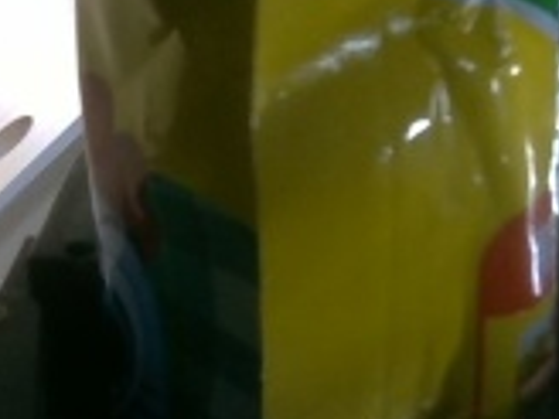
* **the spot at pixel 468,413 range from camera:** 7 centimetres
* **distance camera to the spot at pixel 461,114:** 7 centimetres
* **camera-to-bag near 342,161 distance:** 6 centimetres
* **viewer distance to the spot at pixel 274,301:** 7 centimetres
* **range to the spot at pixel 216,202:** 6 centimetres
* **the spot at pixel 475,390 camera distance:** 7 centimetres
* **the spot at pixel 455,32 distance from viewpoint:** 6 centimetres
